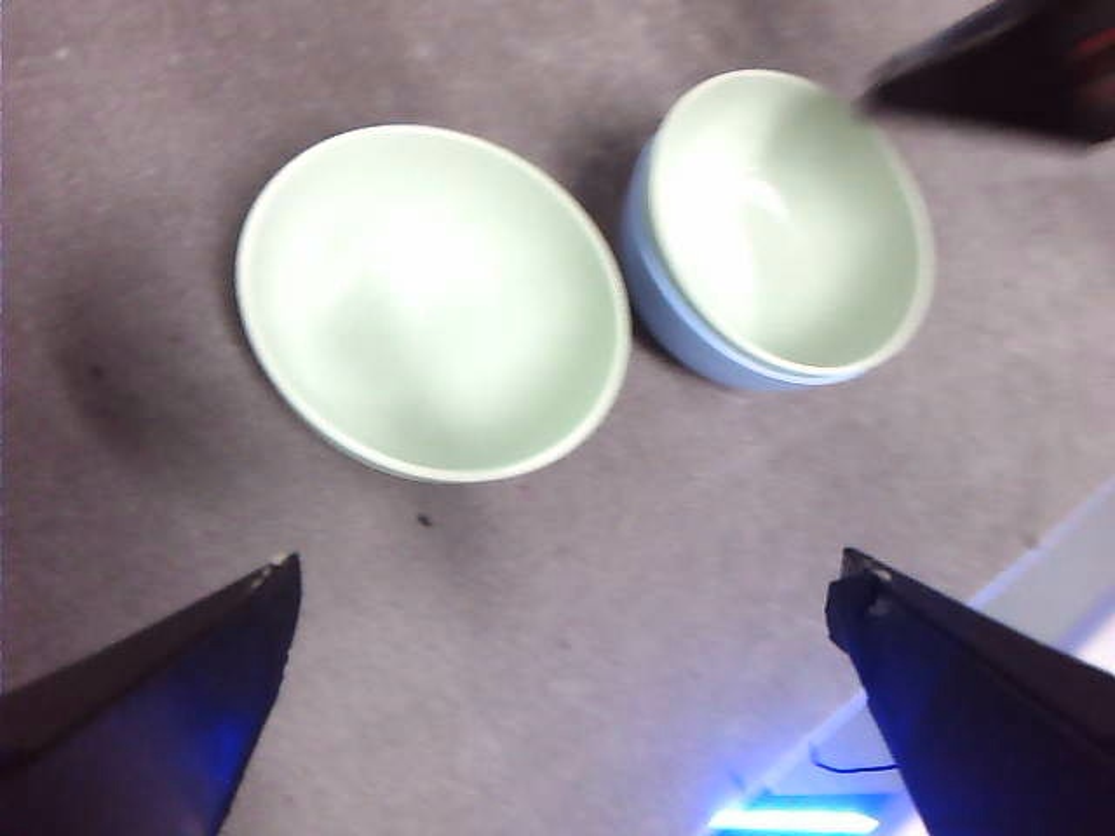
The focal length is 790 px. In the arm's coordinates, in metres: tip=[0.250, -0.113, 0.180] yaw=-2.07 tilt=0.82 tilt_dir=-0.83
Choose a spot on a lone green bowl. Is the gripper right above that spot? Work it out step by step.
Lone green bowl: at (432, 302)
Where the gripper would land: (410, 677)
Offset right in the image ≈ -0.005 m, after correcting for the viewing angle (in raw pixels, the point is right of the landing spot)
Offset up in the image ≈ 0.147 m
Image right, in the arm's axes = (cos(yaw), sin(yaw)) = (cos(-2.07), sin(-2.07)) = (-0.479, -0.878)
Image up, in the arm's axes = (-sin(yaw), cos(yaw)) = (0.878, -0.479)
Move = offset right * image right + offset up * image up = -0.005 * (-0.479, -0.878) + 0.147 * (0.878, -0.479) = (0.131, -0.066) m
Target = tip + move = (0.250, -0.113) + (0.131, -0.066) = (0.381, -0.179) m
Distance to move = sqrt(0.131^2 + (-0.066)^2) = 0.147 m
Lined up (within 0.02 m)? 0.147 >= 0.02, so no
